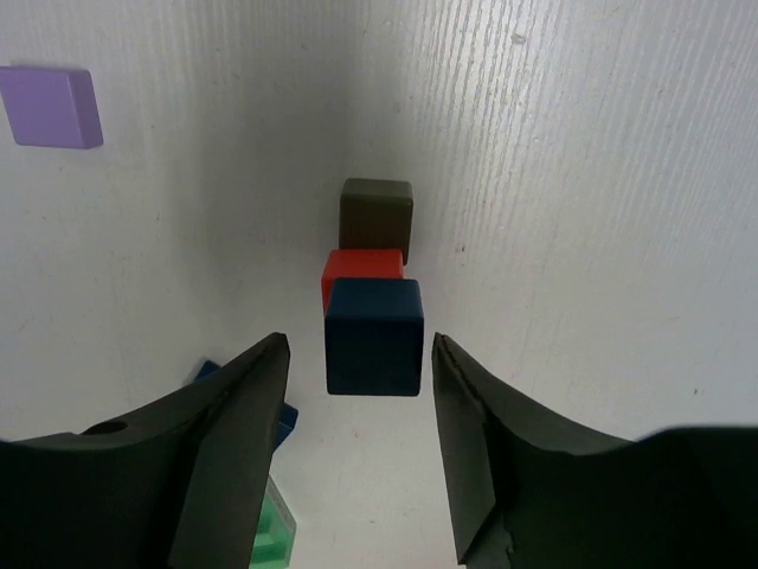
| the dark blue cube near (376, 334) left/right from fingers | right by 5 mm |
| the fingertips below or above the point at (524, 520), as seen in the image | above |
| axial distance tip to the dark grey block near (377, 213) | 58 mm |
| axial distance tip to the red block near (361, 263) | 38 mm |
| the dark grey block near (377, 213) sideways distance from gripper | right by 5 mm |
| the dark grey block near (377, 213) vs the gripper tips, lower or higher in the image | higher |
